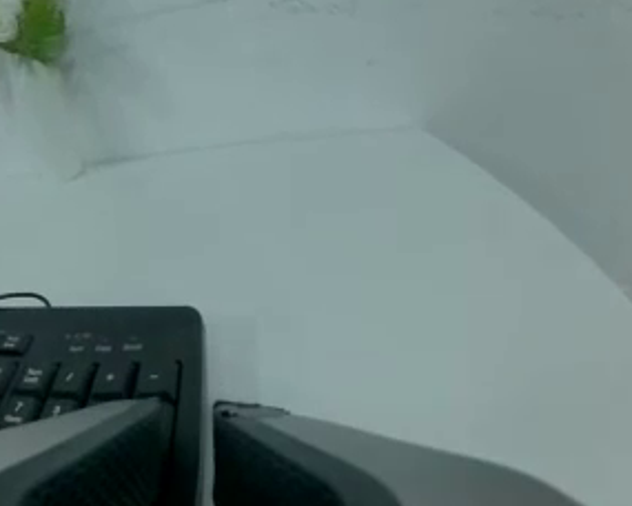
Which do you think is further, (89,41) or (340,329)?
(89,41)

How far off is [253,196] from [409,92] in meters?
0.286

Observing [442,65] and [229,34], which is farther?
[442,65]

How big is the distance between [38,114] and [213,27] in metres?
0.276

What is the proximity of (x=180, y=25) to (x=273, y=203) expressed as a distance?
0.952 feet

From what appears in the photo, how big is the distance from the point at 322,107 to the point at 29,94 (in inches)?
16.19

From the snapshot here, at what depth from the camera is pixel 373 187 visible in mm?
345

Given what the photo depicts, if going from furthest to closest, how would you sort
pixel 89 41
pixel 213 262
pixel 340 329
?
pixel 89 41 → pixel 213 262 → pixel 340 329

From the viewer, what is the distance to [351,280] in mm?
236

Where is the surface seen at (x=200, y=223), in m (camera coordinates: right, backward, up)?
(-0.103, -0.291, 0.027)

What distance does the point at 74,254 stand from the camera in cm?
24.4

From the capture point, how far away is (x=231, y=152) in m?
0.435

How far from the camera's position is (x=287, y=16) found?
38.8 cm

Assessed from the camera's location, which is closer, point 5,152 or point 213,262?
point 213,262

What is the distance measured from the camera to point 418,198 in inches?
12.91

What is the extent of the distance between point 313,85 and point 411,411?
1.349 feet

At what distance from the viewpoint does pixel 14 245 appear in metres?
0.251

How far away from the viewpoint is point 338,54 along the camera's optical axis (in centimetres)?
42.3

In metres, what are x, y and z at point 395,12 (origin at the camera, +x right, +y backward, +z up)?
(0.125, -0.403, 0.306)

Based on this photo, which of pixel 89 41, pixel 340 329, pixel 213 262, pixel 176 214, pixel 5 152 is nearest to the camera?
pixel 340 329

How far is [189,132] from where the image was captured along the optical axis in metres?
0.446

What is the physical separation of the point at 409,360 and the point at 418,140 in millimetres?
341

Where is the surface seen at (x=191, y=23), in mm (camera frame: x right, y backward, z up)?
(-142, -370, 309)
